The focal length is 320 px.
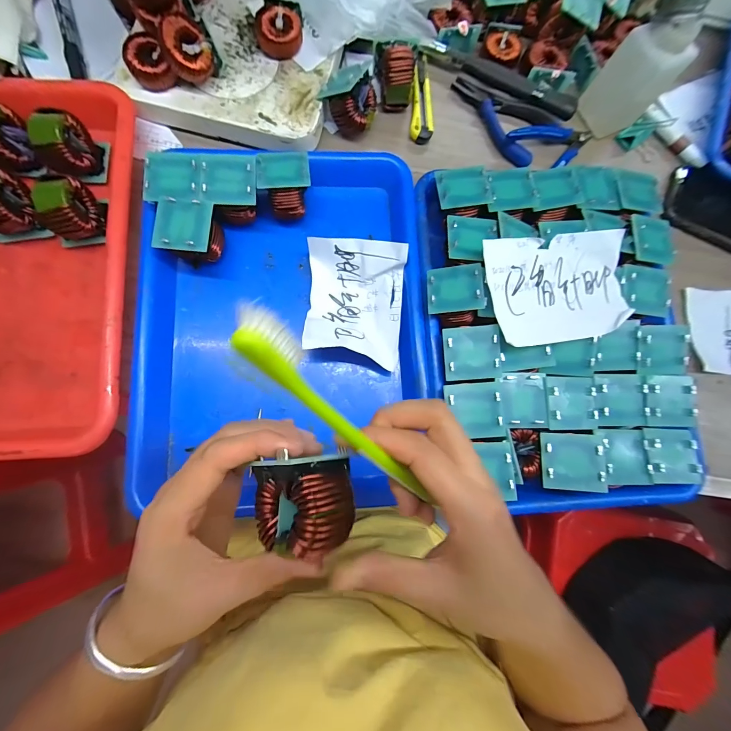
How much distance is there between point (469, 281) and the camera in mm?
281

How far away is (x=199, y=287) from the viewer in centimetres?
31.6

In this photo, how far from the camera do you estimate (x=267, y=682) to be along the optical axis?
0.169 meters

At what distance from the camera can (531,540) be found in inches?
23.75

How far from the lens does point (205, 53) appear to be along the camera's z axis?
0.997ft

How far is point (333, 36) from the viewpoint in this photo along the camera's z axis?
1.052 feet

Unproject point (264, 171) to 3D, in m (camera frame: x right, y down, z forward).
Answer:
(-0.091, -0.177, 0.294)

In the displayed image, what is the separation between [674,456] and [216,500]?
0.358 metres

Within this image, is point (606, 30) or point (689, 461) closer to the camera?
point (689, 461)

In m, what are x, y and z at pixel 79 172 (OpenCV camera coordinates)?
(-0.267, -0.181, 0.304)

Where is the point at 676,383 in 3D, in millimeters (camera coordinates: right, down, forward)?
(279, 16, 290)

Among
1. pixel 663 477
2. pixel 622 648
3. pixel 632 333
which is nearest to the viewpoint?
pixel 663 477

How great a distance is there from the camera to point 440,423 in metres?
0.156

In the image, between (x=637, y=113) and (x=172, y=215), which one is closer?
(x=172, y=215)

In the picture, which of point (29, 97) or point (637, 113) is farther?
point (637, 113)

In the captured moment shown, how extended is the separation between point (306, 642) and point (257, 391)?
0.621 feet

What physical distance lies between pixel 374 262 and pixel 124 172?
0.796ft

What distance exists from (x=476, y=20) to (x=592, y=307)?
1.229 feet

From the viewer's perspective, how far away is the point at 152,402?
0.278m

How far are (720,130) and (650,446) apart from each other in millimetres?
406

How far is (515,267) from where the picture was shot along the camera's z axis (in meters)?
0.278

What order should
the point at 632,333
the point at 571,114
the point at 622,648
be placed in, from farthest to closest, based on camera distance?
the point at 622,648 → the point at 571,114 → the point at 632,333

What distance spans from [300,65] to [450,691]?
0.534 m
